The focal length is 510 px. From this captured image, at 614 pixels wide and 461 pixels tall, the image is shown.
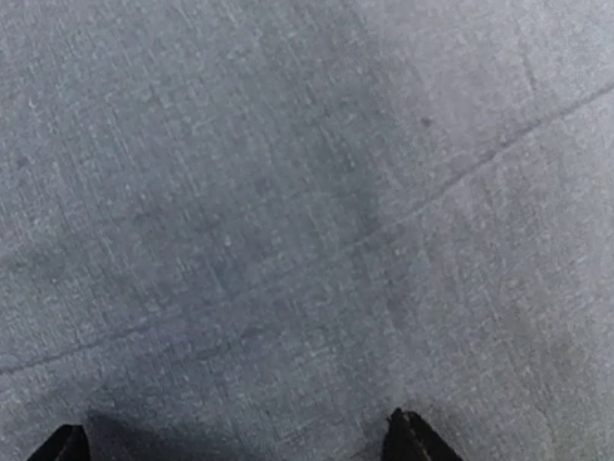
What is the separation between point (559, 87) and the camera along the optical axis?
10.5 cm

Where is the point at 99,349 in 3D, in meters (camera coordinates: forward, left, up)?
(0.093, 0.040, -0.024)

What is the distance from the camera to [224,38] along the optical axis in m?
0.098

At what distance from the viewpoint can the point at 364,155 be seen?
0.100 m

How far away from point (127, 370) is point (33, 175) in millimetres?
44

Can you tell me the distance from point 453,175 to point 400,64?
0.025m

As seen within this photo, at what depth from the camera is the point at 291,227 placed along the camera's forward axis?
98mm

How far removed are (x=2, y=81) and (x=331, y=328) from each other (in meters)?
0.086

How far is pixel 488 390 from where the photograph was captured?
101 millimetres

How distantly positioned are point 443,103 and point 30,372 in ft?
0.331

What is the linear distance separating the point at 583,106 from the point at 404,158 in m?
0.047

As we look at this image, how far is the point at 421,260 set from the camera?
0.100m

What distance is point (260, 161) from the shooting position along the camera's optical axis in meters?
0.098

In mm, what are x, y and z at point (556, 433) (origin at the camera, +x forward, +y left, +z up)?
(103, -58, -46)

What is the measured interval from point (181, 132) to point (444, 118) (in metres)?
0.053

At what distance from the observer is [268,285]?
0.097 metres

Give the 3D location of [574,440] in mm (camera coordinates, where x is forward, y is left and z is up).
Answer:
(103, -64, -49)

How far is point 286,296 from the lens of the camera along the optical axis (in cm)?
9.7
